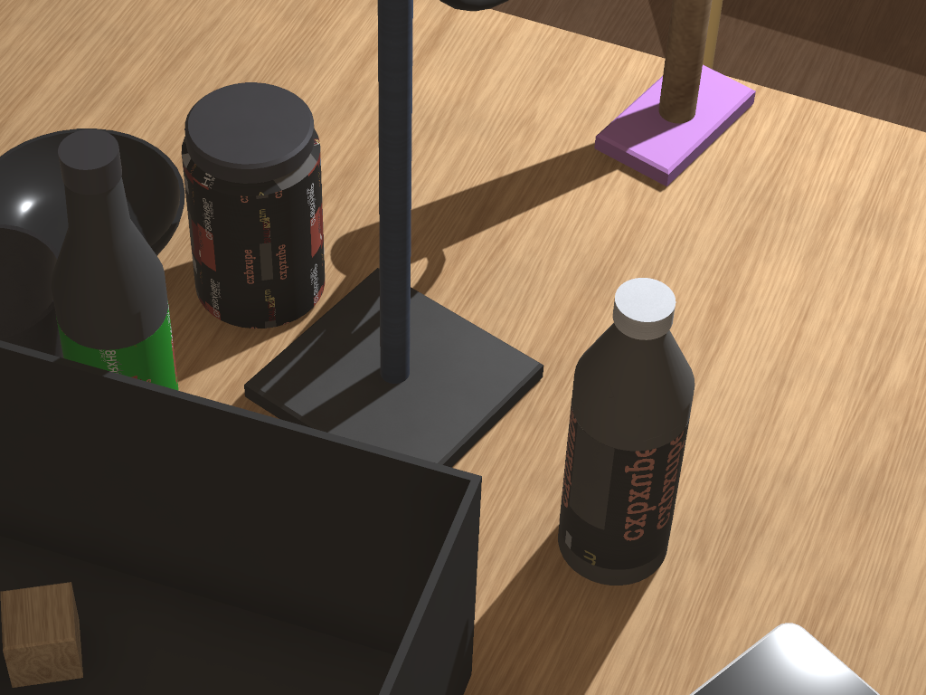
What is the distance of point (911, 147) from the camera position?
137.2 centimetres

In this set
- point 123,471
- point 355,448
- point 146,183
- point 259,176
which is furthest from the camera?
point 146,183

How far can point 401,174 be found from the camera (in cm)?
107.4

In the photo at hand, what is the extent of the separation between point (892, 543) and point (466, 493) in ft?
1.04

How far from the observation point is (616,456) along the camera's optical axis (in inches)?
41.00

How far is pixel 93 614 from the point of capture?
109.9cm

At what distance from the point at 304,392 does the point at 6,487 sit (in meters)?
0.19

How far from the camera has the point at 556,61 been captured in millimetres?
1422

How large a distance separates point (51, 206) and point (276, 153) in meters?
0.22

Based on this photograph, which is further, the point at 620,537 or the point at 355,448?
the point at 620,537

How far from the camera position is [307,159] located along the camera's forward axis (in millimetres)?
1170

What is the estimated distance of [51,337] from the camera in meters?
1.12

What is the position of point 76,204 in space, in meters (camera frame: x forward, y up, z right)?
(1.022, 0.072, -0.195)

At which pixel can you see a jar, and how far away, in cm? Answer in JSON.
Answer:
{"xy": [254, 204], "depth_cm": 116.0}

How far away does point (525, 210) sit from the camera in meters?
1.32

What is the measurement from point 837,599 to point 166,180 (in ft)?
1.63

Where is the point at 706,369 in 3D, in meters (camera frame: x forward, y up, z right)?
(1.233, -0.013, 0.148)

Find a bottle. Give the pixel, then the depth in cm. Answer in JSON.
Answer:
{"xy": [626, 441], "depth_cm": 103.1}

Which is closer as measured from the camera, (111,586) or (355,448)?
(355,448)
